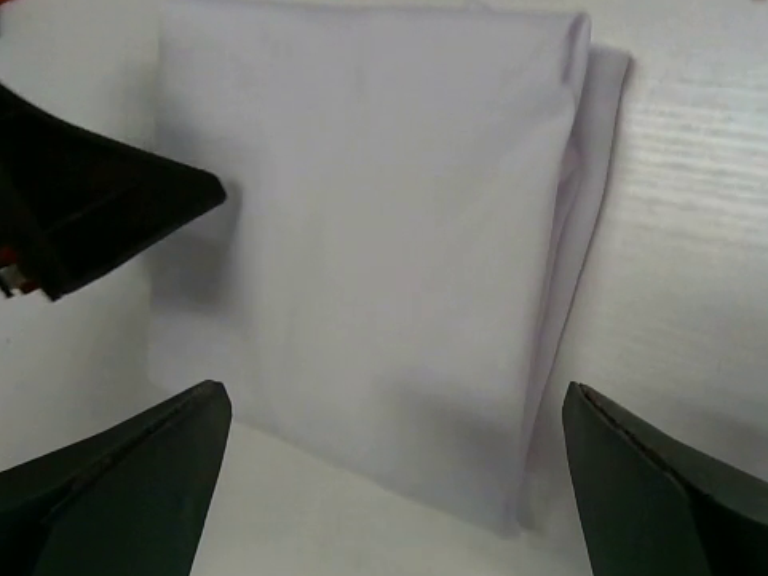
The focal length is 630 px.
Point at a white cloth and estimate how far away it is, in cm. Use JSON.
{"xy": [374, 294], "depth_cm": 28.5}
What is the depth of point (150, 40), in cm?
36.7
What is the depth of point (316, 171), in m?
0.293
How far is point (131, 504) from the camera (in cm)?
10.0
